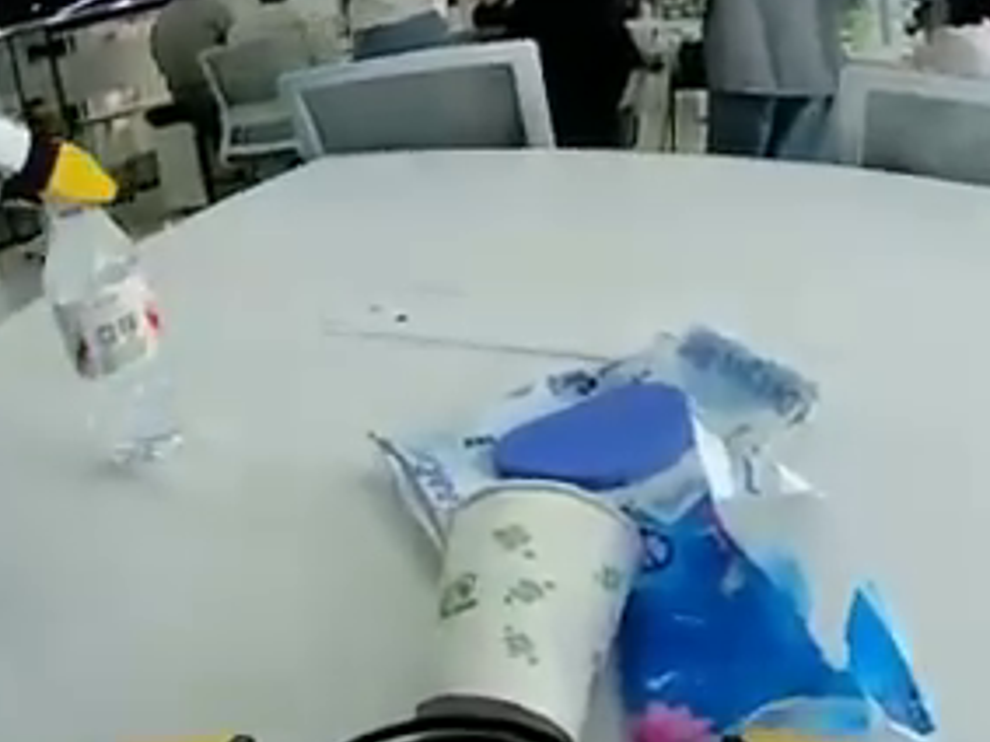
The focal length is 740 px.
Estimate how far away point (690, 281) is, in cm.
57.4
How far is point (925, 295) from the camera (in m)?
0.514
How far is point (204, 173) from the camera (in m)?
3.531
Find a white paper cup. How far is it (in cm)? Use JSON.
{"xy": [536, 558], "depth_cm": 23.8}
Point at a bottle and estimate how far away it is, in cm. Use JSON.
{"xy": [96, 285], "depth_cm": 36.0}
